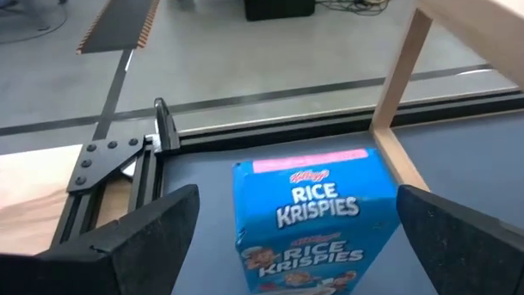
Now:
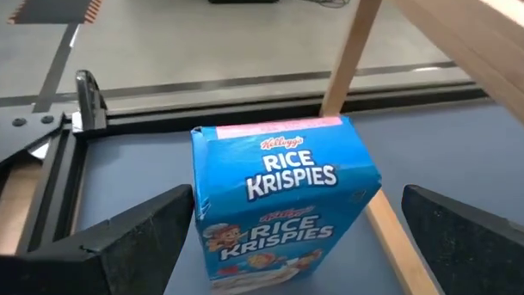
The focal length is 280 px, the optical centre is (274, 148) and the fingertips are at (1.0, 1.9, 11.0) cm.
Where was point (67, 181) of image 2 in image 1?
[152, 195]
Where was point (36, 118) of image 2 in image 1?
[125, 141]
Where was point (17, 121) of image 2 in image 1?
[111, 144]
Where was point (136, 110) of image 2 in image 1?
[202, 131]
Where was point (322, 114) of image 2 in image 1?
[372, 129]
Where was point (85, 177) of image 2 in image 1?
[164, 191]
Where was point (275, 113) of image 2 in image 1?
[323, 129]
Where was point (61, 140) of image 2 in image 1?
[145, 159]
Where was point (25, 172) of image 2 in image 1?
[117, 187]
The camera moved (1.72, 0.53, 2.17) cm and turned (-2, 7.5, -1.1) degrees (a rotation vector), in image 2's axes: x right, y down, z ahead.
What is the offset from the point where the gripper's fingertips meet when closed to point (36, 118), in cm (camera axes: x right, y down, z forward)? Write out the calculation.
Match in image 1: (125, 141)
Lens distortion: small
With the camera's turn undone = (125, 141) rotated by (2, -7.5, 1.1) degrees = (74, 127)
Parallax in x = 74 - 36 = 38 px
Pixels from centre = 74 - 274 = -200 px
Depth = (focal length * move right - pixels from centre * move ahead) / parallax = (280 * 1.72 - (-200) * 2.17) / 38 = (481.6 - (-434)) / 38 = 915.6 / 38 = 24.1 cm
Right of the camera ≈ -20.8 cm
Down from the camera ≈ -2.6 cm
From the fingertips = (right, down, depth) - fingertips = (-20.8, -2.6, 24.1) - (1.0, 1.9, 11.0) = (-21.8, -4.5, 13.1) cm
If I closed now, would that point be between the fingertips? no
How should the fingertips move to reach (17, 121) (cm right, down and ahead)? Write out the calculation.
Match in image 1: (111, 144)
Lens distortion: small
With the camera's turn undone = (111, 144) rotated by (2, -7.5, 1.1) degrees = (57, 130)
Parallax in x = 57 - 17 = 40 px
Pixels from centre = 57 - 274 = -217 px
Depth = (focal length * move right - pixels from centre * move ahead) / parallax = (280 * 1.72 - (-217) * 2.17) / 40 = (481.6 - (-470.89)) / 40 = 952.49 / 40 = 23.8 cm
Right of the camera ≈ -22.1 cm
Down from the camera ≈ -2.3 cm
From the fingertips = (right, down, depth) - fingertips = (-22.1, -2.3, 23.8) - (1.0, 1.9, 11.0) = (-23.1, -4.2, 12.8) cm
If I closed now, would that point be between the fingertips? no
